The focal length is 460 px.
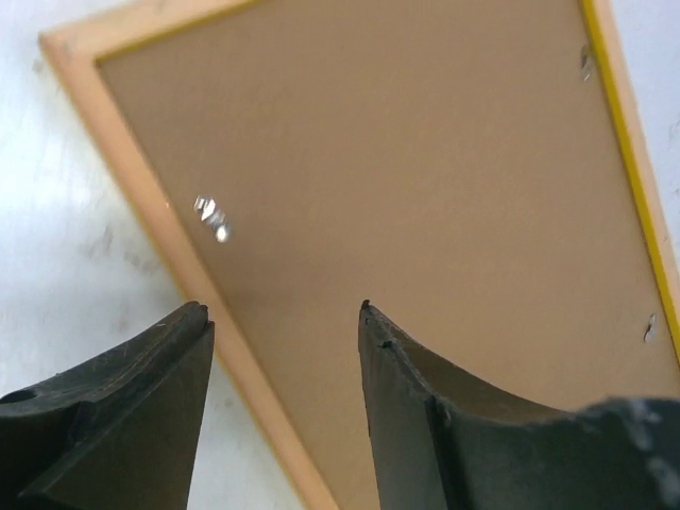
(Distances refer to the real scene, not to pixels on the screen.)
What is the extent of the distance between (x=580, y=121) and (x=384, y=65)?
16.6 centimetres

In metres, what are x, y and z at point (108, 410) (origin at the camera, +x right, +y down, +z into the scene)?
(-0.037, 0.025, 0.070)

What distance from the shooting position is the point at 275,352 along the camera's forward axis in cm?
24.2

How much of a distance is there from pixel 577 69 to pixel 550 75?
0.090 ft

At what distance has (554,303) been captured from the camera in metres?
0.34

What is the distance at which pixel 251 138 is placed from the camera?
0.752 feet

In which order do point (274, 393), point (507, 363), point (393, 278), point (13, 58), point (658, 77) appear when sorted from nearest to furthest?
1. point (13, 58)
2. point (274, 393)
3. point (393, 278)
4. point (507, 363)
5. point (658, 77)

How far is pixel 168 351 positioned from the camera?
100 mm

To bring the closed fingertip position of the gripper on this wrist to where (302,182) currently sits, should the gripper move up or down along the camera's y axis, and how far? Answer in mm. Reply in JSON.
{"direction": "up", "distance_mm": 57}

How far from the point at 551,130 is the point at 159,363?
0.32m

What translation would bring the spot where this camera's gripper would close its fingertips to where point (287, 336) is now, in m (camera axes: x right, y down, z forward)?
(-0.010, 0.025, 0.096)

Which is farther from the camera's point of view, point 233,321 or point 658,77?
point 658,77

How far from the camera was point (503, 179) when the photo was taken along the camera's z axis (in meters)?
0.31

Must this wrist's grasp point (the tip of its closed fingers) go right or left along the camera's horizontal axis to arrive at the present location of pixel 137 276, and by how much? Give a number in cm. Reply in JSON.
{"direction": "left", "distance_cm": 7.9}

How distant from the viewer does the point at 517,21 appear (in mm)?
306

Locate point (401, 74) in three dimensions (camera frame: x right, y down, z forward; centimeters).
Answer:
(3.4, -10.3, 26.8)

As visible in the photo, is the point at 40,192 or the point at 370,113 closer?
the point at 40,192

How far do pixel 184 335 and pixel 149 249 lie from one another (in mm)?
118

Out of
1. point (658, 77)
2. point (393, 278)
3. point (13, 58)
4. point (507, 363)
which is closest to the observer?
point (13, 58)

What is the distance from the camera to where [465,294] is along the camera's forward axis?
0.30 meters

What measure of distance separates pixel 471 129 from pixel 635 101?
172 millimetres

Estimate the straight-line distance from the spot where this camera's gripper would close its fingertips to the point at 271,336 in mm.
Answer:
97

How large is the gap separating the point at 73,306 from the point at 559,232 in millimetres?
311

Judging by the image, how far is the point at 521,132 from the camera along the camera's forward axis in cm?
31.4

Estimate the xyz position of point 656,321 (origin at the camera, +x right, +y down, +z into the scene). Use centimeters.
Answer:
(26.5, 5.6, 40.8)

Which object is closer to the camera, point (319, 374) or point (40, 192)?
point (40, 192)

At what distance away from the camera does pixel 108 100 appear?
0.656 feet
